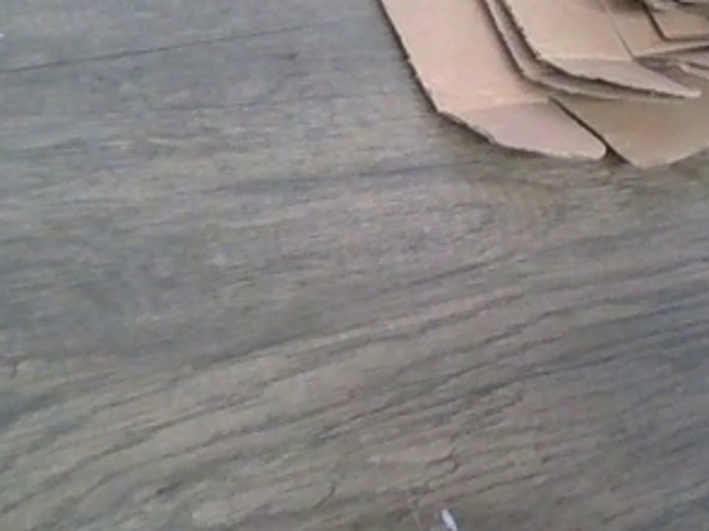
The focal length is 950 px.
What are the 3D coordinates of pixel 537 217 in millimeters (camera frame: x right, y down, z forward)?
(77, -20, 391)

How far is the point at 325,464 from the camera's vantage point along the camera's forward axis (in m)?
0.320

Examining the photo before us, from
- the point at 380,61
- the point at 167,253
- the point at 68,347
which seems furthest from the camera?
the point at 380,61

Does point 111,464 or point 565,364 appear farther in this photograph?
point 565,364

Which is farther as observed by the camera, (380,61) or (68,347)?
(380,61)

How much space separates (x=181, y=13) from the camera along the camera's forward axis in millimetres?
401

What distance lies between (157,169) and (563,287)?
165mm

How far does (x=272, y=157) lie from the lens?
0.376 metres

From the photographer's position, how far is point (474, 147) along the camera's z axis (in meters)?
0.402

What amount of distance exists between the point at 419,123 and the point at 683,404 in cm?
15.9

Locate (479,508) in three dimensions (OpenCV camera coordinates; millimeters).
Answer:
(44, 84, 325)

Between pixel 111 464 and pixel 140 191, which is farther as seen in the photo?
pixel 140 191

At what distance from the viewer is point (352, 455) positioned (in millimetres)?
324

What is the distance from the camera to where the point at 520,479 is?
0.333 m

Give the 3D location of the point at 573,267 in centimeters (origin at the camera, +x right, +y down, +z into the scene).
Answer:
(9.0, 0.1, 38.3)

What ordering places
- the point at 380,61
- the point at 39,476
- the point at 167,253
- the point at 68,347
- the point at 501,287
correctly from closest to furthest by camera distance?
the point at 39,476 → the point at 68,347 → the point at 167,253 → the point at 501,287 → the point at 380,61

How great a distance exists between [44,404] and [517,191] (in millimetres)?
204

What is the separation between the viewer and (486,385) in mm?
348

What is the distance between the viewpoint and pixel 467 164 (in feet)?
1.299

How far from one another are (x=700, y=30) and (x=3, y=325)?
0.336m

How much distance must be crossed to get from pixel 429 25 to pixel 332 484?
0.704ft

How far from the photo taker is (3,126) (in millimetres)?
356

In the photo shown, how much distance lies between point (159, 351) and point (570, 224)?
0.177 metres
